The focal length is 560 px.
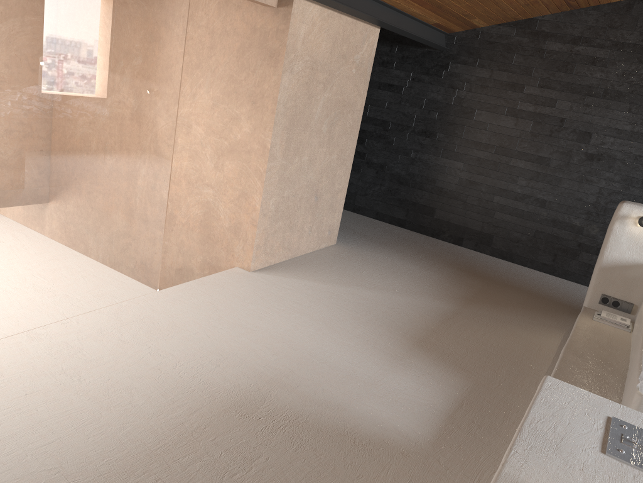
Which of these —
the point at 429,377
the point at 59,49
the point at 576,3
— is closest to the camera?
the point at 59,49

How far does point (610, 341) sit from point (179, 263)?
138 inches

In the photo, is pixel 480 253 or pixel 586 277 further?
pixel 480 253

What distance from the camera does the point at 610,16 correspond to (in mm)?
5452

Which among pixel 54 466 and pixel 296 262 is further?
pixel 296 262

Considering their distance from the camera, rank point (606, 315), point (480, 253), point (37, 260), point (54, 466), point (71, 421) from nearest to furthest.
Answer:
point (54, 466)
point (71, 421)
point (37, 260)
point (606, 315)
point (480, 253)

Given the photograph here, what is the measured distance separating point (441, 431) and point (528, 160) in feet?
13.1

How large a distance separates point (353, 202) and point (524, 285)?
245cm

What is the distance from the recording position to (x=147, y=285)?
3.76 m

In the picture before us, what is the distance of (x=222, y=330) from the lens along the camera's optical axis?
3493 mm

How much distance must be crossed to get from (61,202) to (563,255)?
5041mm

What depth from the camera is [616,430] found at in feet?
6.84

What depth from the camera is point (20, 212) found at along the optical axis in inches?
111

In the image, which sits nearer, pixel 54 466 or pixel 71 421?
pixel 54 466

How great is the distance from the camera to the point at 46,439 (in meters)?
2.31

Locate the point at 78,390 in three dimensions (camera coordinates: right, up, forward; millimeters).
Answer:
(-1158, -714, 2656)

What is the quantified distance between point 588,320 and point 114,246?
3499 millimetres

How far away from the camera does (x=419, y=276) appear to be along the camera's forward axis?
523 cm

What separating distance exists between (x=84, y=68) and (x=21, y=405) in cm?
167

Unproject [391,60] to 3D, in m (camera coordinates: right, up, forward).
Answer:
(0.83, 2.13, 6.60)

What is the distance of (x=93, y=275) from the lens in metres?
3.34

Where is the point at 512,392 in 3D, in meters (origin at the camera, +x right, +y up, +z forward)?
(1.18, -0.94, 3.43)

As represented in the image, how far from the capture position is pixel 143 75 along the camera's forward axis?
3.20m
